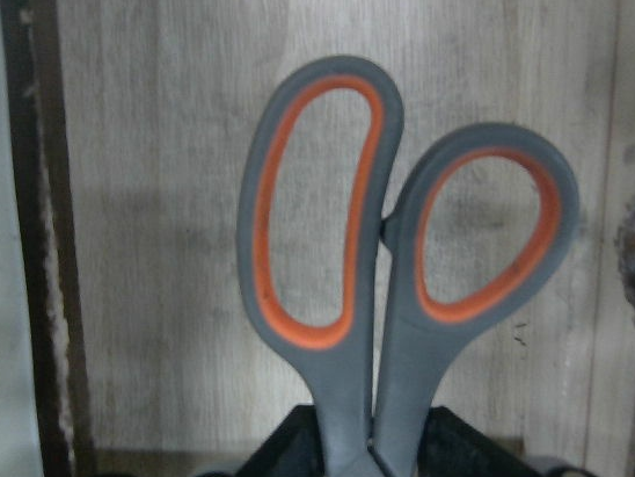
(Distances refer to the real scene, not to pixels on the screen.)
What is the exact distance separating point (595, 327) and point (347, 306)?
0.342ft

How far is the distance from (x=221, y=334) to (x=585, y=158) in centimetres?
15.7

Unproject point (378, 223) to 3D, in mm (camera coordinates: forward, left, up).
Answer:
(134, -15, 4)

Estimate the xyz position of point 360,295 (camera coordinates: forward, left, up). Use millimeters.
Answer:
(135, -11, -14)

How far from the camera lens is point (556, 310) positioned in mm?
209

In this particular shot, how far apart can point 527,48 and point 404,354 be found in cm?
14.0

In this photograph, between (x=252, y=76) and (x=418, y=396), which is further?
(x=252, y=76)

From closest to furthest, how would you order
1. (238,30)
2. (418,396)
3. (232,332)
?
(418,396)
(238,30)
(232,332)

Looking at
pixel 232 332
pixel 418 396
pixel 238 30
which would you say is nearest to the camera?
pixel 418 396

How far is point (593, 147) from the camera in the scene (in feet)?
0.603

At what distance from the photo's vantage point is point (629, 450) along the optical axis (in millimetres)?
168

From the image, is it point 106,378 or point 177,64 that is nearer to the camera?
point 177,64

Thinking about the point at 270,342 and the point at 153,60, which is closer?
the point at 270,342

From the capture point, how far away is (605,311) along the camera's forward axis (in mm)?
181

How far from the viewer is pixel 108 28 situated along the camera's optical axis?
0.208 meters

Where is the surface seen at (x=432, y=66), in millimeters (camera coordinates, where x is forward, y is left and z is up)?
(207, -45, 67)

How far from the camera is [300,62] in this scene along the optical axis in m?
0.208

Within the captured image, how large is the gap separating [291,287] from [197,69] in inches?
3.71

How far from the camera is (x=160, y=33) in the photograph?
20.7 centimetres

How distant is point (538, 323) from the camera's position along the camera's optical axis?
0.723ft

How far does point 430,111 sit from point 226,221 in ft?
0.303

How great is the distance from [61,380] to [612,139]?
18.3cm

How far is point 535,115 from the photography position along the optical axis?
8.27 inches
